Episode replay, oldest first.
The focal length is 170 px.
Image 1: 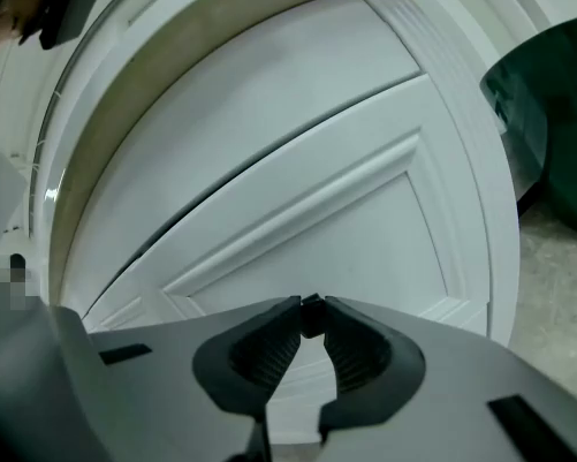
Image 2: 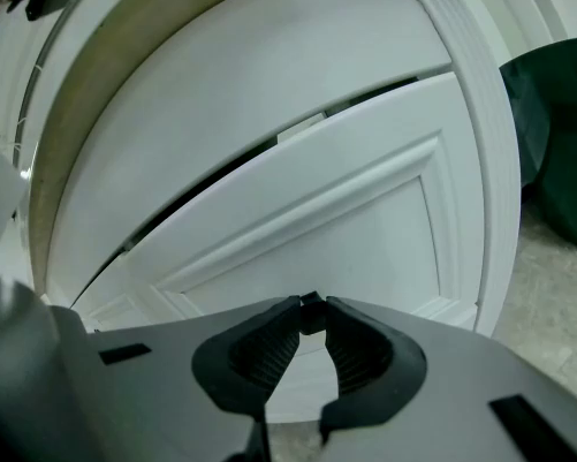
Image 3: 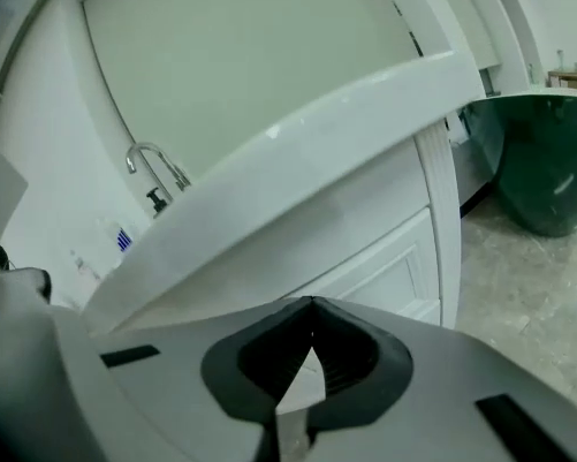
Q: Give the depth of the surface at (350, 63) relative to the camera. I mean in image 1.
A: 74 mm.
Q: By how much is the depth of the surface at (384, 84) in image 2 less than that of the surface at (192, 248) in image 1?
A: 67 mm.
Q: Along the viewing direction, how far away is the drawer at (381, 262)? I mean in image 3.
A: 185 mm.
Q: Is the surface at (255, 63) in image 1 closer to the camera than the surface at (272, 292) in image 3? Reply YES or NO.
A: YES.
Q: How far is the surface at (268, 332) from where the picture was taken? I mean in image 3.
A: 79 mm.
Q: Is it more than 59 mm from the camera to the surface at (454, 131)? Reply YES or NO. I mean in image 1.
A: YES.
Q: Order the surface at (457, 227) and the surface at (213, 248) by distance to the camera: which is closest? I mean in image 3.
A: The surface at (213, 248).
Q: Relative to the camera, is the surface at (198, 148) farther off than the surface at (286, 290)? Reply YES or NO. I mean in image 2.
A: NO.
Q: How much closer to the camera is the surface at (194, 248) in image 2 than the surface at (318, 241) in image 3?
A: 59 mm.
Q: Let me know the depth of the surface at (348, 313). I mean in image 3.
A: 90 mm.
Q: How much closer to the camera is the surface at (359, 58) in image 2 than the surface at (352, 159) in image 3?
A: 39 mm.
